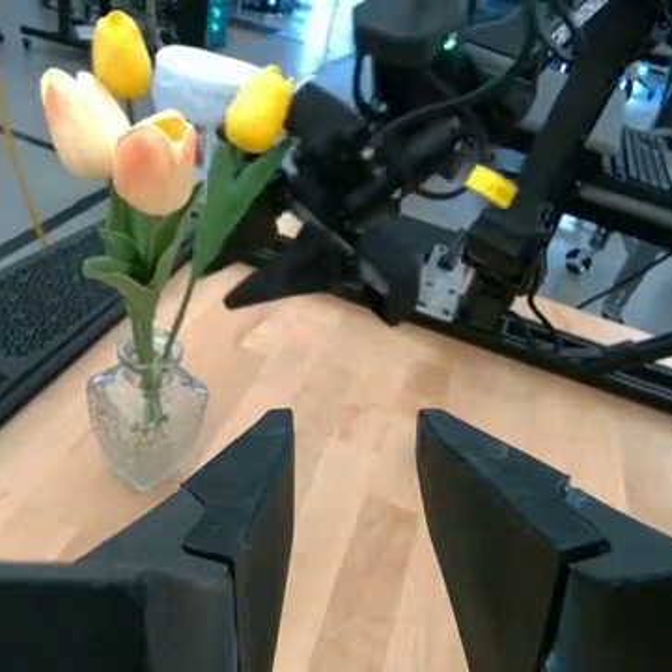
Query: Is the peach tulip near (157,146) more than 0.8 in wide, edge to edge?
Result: Yes
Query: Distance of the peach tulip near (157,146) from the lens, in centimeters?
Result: Looks like 22.5 cm.
